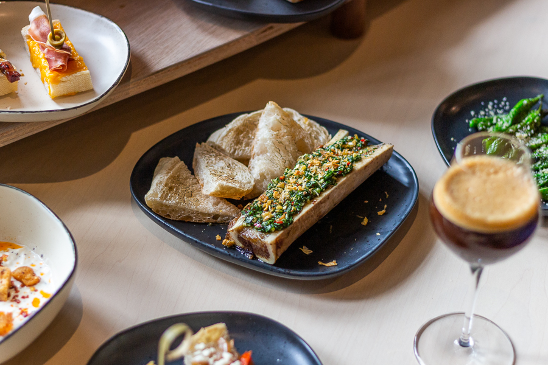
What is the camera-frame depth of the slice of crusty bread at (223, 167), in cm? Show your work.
Opposite edges: (193, 156), (252, 189)
Actual span parallel to the image plane ~ 6.0 cm
Span in pixels = sqrt((252 - 193)**2 + (189 - 156)**2) = 68 px
Focal length ~ 940 px
Depth = focal length * actual span / span in pixels = 940 * 6.0 / 68 = 82.9 cm
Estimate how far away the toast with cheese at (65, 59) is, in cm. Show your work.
Opposite edges: (33, 8), (80, 92)
Actual span parallel to the image plane ~ 8.6 cm
Span in pixels = sqrt((80 - 33)**2 + (92 - 8)**2) = 96 px
Depth = focal length * actual span / span in pixels = 940 * 8.6 / 96 = 84.2 cm
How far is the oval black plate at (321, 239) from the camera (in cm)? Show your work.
Opposite edges: (136, 162), (403, 225)
Actual span parallel to the image plane ~ 23.4 cm
Span in pixels = sqrt((403 - 136)**2 + (225 - 162)**2) = 274 px
Depth = focal length * actual span / span in pixels = 940 * 23.4 / 274 = 80.3 cm
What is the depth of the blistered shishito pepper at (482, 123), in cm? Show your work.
Opposite edges: (469, 124), (493, 123)
Actual span parallel to the image plane ~ 2.3 cm
Span in pixels = sqrt((493 - 469)**2 + (124 - 123)**2) = 24 px
Depth = focal length * actual span / span in pixels = 940 * 2.3 / 24 = 90.1 cm
